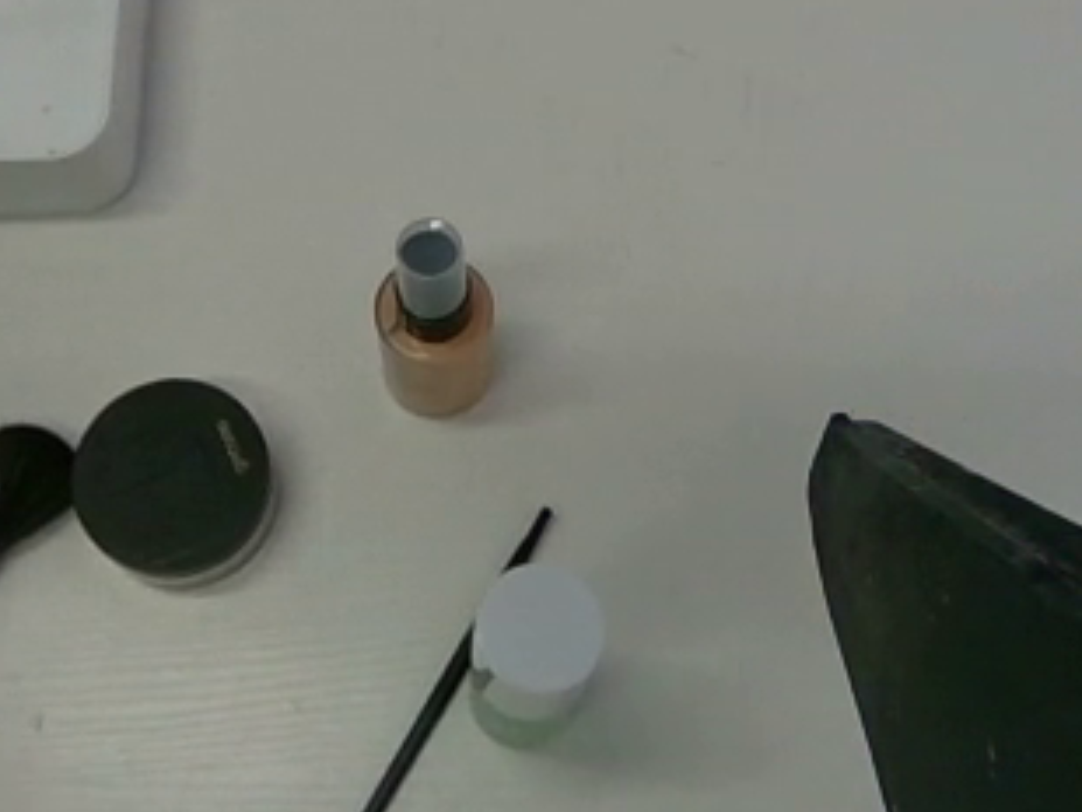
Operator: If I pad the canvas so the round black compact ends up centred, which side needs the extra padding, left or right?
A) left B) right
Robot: A)
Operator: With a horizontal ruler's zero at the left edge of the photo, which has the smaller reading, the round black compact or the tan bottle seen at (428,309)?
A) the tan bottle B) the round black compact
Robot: B)
